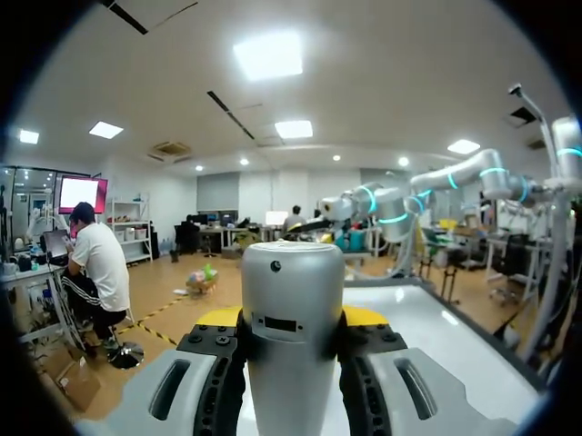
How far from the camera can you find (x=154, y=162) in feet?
12.288

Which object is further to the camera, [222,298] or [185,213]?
[185,213]

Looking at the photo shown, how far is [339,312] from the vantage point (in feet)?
0.274

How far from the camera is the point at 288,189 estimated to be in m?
5.090

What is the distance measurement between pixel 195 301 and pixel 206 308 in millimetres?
290

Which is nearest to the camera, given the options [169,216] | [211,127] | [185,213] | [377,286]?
[377,286]

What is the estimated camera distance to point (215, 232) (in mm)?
5075

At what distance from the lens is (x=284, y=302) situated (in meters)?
0.074

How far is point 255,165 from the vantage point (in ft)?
16.509

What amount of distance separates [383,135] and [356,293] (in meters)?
3.511

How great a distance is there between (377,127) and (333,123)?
2.667ft

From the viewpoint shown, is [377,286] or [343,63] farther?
[343,63]

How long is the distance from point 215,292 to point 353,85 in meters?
3.305

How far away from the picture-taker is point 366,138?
3380 mm

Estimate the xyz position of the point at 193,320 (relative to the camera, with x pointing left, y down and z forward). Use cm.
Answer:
(108.1, 100.7, 164.4)

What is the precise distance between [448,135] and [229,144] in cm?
448.7

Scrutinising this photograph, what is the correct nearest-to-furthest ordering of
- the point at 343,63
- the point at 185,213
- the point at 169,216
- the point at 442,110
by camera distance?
the point at 343,63
the point at 442,110
the point at 169,216
the point at 185,213

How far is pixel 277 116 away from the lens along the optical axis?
268.6 centimetres

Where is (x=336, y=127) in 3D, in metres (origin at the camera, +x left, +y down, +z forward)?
(-0.711, -1.721, 3.050)

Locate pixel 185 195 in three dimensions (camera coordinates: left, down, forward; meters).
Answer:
(3.416, -0.899, 5.210)

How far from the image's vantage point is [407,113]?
221.1cm

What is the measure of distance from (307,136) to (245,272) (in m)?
3.776

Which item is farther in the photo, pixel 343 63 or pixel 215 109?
pixel 215 109
